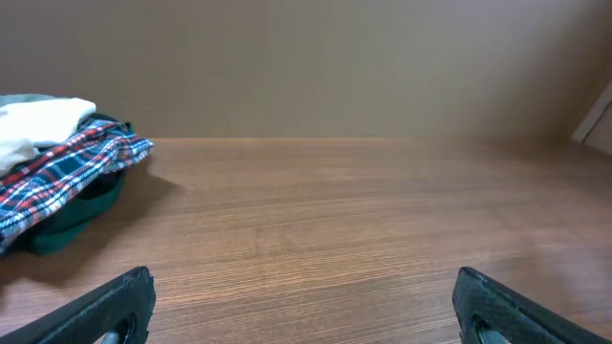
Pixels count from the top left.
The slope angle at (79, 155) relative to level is 22 degrees.
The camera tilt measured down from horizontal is 29 degrees.
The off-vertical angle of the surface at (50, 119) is 64 degrees.
